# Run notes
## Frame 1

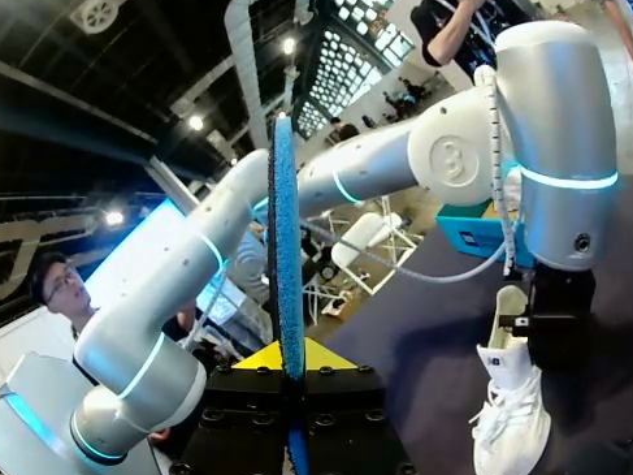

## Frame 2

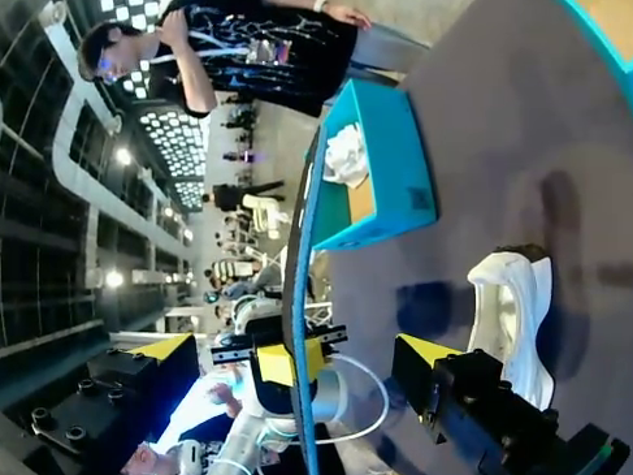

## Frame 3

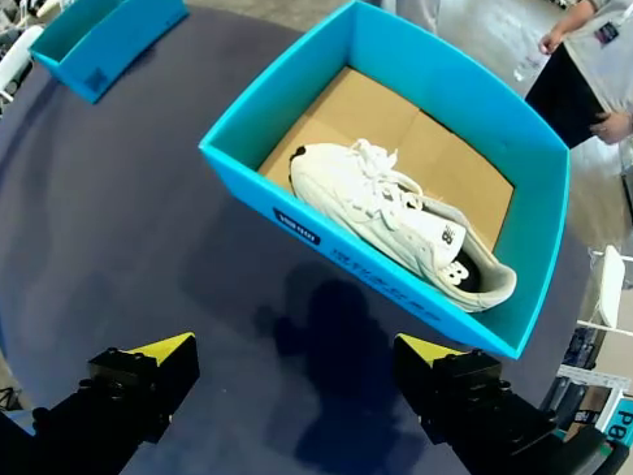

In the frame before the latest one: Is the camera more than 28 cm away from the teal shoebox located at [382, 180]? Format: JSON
{"value": true}
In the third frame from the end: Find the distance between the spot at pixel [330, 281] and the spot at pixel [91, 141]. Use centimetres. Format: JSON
{"value_cm": 465}
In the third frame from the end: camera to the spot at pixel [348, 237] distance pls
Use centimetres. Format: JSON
{"value_cm": 172}
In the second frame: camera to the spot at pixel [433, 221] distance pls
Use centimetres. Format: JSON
{"value_cm": 49}
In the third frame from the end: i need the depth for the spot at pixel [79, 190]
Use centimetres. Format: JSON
{"value_cm": 403}
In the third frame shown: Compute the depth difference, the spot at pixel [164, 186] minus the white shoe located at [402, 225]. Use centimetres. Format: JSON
{"value_cm": 10}
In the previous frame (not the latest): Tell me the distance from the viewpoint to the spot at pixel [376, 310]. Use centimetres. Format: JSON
{"value_cm": 70}
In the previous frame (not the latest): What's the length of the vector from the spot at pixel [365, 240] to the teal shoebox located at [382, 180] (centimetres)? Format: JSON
{"value_cm": 22}
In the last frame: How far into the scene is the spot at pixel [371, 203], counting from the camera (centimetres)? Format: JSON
{"value_cm": 27}
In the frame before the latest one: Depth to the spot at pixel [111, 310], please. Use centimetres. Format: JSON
{"value_cm": 509}
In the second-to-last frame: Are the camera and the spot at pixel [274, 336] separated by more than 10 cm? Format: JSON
{"value": true}
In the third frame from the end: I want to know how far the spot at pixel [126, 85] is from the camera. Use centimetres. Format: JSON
{"value_cm": 325}
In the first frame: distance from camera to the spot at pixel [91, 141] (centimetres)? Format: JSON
{"value_cm": 333}
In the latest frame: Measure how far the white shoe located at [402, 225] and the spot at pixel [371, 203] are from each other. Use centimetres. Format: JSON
{"value_cm": 4}
